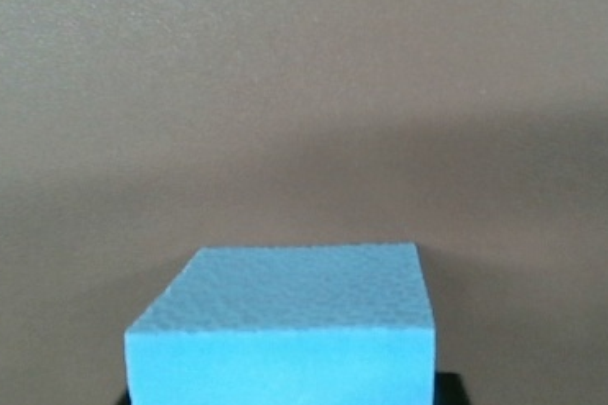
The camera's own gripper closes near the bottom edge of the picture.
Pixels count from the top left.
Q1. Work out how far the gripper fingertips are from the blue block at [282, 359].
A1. The fingertips are 2.0 in from the blue block at [282, 359].

